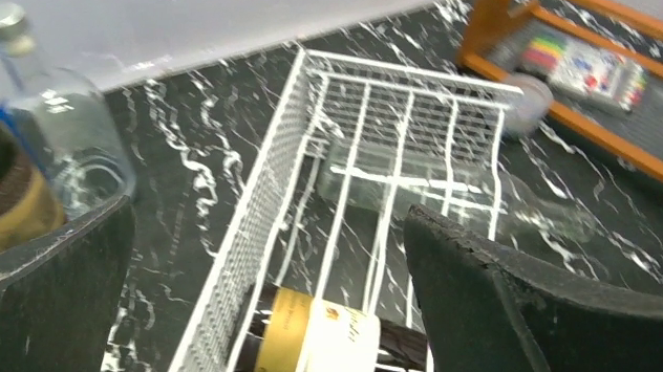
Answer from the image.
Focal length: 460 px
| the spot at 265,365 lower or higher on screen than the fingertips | lower |
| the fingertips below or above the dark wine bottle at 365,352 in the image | above |
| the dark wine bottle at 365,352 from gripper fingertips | 0.22m |
